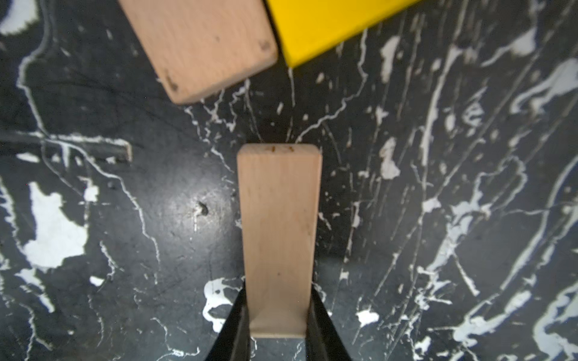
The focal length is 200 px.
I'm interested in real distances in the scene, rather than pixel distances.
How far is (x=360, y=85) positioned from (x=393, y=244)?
0.062 metres

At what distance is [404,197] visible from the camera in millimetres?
78

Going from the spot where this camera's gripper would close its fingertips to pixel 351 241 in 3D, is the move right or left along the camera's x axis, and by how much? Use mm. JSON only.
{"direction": "right", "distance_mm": 29}

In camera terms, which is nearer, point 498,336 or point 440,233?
point 440,233

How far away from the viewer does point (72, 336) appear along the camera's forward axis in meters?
0.109

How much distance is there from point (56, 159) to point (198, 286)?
0.072 meters

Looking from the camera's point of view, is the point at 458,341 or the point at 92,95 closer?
the point at 92,95

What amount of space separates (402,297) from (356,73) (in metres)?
0.097

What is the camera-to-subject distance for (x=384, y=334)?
107 mm

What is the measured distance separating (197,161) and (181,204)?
0.061 feet

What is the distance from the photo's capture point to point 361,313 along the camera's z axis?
10.1cm

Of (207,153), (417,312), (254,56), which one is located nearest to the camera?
(254,56)

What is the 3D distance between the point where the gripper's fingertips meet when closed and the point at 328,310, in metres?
0.025

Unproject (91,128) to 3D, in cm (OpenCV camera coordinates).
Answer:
(-6.5, -1.7, 6.9)

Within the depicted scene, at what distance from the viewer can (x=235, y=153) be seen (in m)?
0.072

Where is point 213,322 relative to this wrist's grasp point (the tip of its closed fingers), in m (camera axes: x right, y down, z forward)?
(-0.035, 0.016, 0.009)

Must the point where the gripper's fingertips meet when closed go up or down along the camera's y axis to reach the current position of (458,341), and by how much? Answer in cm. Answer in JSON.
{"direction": "down", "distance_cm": 2.9}

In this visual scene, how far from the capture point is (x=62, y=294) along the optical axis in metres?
0.097

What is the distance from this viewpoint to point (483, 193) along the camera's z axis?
7.7 cm

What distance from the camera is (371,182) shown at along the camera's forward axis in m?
0.076

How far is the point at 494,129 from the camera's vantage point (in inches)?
2.69

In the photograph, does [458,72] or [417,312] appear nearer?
[458,72]

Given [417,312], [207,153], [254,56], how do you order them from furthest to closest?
[417,312] > [207,153] > [254,56]

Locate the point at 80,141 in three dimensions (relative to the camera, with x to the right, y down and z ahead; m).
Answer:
(-0.070, -0.014, 0.071)

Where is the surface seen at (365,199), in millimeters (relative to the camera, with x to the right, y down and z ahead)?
(33, 6, 78)

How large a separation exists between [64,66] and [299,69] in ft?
0.238

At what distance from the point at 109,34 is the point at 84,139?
0.034 meters
